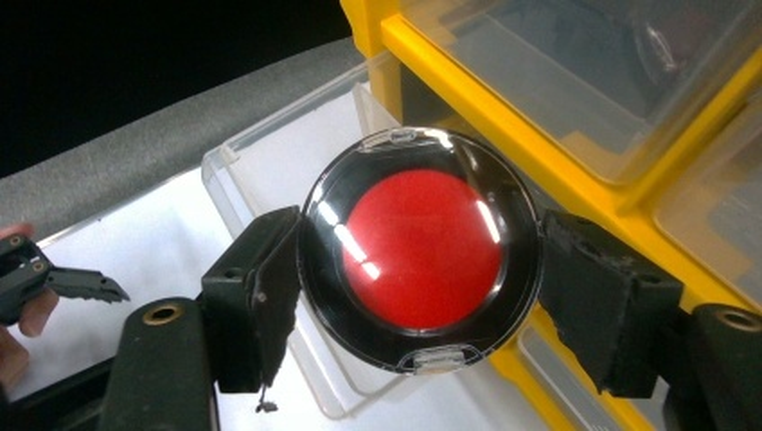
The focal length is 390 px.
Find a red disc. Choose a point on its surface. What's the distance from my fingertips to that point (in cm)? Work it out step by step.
Where the fingertips would meet: pixel (411, 237), depth ≈ 11.2 cm
Red disc: pixel (419, 237), depth ≈ 8.4 cm
Ahead = object depth - fingertip depth = 8.4 - 11.2 = -2.8 cm
Right of the fingertips ≈ 0.0 cm
Down from the fingertips ≈ -0.2 cm
Distance = √(ahead² + right² + down²) = √((-2.8)² + 0.0² + (-0.2)²) = 2.8 cm
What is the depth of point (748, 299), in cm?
9.5
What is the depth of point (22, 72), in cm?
99.6
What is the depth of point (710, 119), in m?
0.078
